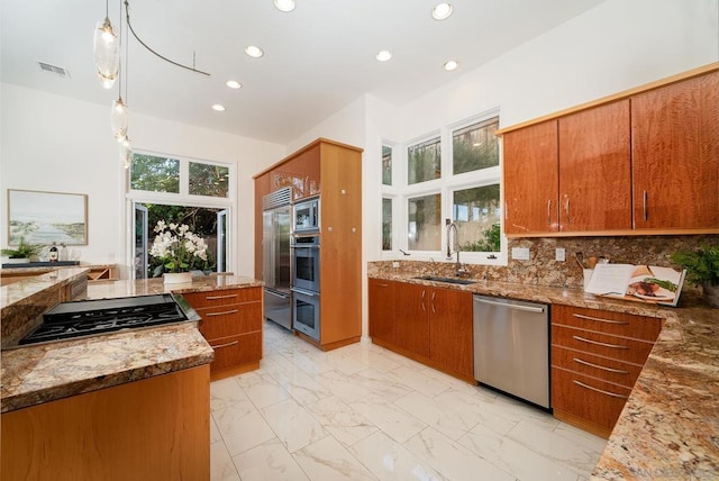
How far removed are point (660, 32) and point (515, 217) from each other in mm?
1595

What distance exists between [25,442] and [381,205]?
11.1ft

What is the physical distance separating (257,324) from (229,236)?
2672mm

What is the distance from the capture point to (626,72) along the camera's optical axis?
7.22ft

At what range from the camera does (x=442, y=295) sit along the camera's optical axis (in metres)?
2.68

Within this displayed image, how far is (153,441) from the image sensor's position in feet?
2.90

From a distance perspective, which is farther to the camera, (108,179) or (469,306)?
(108,179)

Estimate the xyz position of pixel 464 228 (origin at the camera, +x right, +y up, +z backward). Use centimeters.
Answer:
(122, 14, -333)

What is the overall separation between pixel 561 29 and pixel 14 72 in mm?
5585

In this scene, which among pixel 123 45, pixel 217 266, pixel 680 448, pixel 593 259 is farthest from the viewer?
pixel 217 266

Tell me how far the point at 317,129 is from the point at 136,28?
2428mm

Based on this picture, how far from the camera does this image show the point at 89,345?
1013 millimetres

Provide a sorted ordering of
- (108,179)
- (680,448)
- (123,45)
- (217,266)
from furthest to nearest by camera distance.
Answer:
(217,266), (108,179), (123,45), (680,448)

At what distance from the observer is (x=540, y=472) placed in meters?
1.57

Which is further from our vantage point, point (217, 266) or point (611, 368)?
point (217, 266)

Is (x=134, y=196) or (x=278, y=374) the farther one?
(x=134, y=196)

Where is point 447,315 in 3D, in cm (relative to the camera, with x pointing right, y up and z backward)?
(81, -69, -264)

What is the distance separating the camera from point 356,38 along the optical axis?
8.75 ft

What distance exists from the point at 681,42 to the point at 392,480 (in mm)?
3405

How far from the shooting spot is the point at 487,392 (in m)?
2.38

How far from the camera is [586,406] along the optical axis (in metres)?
1.86

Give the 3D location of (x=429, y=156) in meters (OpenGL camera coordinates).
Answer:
(0.93, 1.10, -3.78)

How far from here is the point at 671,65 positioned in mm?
2025
